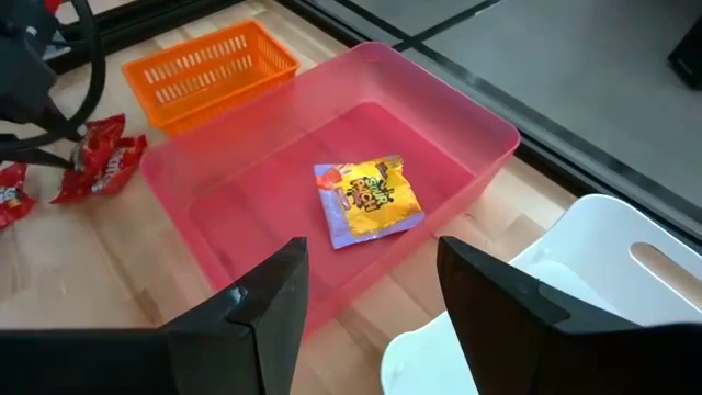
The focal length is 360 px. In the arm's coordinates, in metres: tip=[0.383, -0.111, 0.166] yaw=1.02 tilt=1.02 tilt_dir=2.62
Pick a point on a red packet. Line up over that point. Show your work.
Red packet: at (123, 164)
Going straight down, the gripper lands at: (379, 374)
Offset right in the picture ≈ -0.240 m
Offset up in the picture ≈ 0.182 m
Picture right, in the arm's axes = (cos(yaw), sin(yaw)) = (cos(1.02), sin(1.02)) = (0.523, 0.852)
Picture up, in the arm's axes = (-sin(yaw), cos(yaw)) = (-0.852, 0.523)
Move = offset right × picture right + offset up × picture up = -0.240 × (0.523, 0.852) + 0.182 × (-0.852, 0.523) = (-0.281, -0.109) m
Target = tip + move = (0.383, -0.111) + (-0.281, -0.109) = (0.102, -0.220) m
Length of the move = √((-0.281)² + (-0.109)²) = 0.301 m
Already lined up (within 0.02 m)? 0.301 ≥ 0.02, so no
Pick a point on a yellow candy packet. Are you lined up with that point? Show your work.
Yellow candy packet: at (366, 193)
Going straight down, the gripper lands at: (379, 374)
Offset right in the picture ≈ -0.004 m
Offset up in the picture ≈ 0.142 m
Picture right, in the arm's axes = (cos(yaw), sin(yaw)) = (cos(1.02), sin(1.02)) = (0.523, 0.852)
Picture up, in the arm's axes = (-sin(yaw), cos(yaw)) = (-0.852, 0.523)
Move = offset right × picture right + offset up × picture up = -0.004 × (0.523, 0.852) + 0.142 × (-0.852, 0.523) = (-0.123, 0.071) m
Target = tip + move = (0.383, -0.111) + (-0.123, 0.071) = (0.260, -0.040) m
Length of the move = √((-0.123)² + 0.071²) = 0.142 m
Lined up (within 0.02 m)? 0.142 ≥ 0.02, so no
